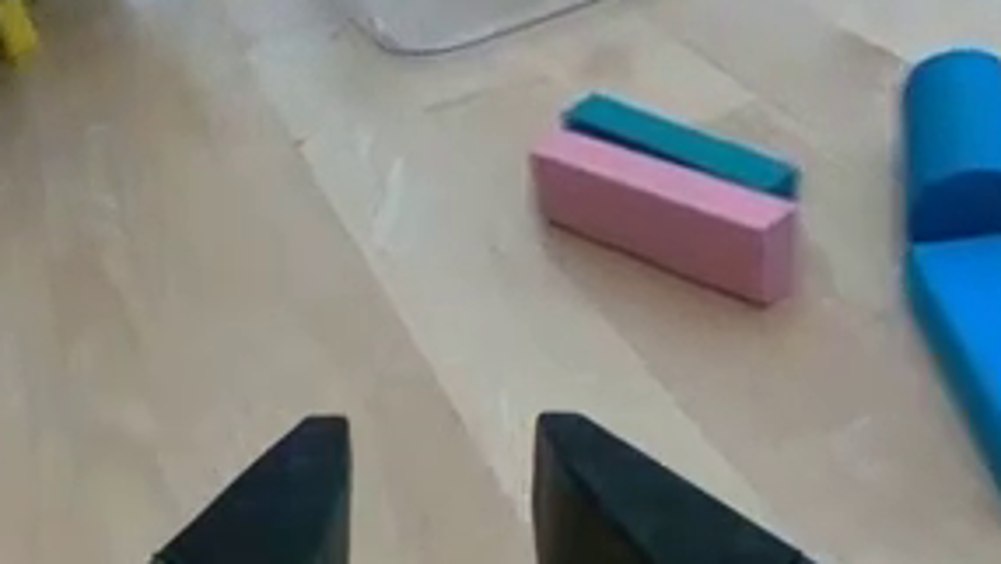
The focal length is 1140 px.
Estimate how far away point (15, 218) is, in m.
0.41
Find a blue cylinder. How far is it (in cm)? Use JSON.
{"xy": [967, 148], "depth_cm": 27.4}
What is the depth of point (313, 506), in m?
0.08
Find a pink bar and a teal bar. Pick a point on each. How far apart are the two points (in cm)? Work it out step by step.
Pink bar: pixel (642, 204), depth: about 30.1 cm
Teal bar: pixel (600, 117), depth: about 32.7 cm
Difference in the image plane: about 2.7 cm
Depth difference = 32.7 - 30.1 = 2.6 cm
Straight-line distance = sqrt(difference in the image plane^2 + depth difference^2) = sqrt(2.7^2 + 2.6^2) = 3.7 cm
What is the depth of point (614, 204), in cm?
30.9
